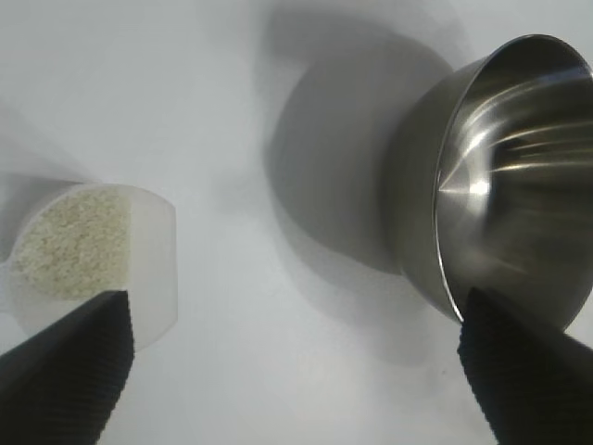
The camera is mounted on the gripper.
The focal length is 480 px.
* **range to the point at column 193, row 394:** 31.6 cm
* **depth at the point at column 206, row 158:** 30.4 cm
* **the point at column 145, row 369 depth from viewpoint:** 29.6 cm
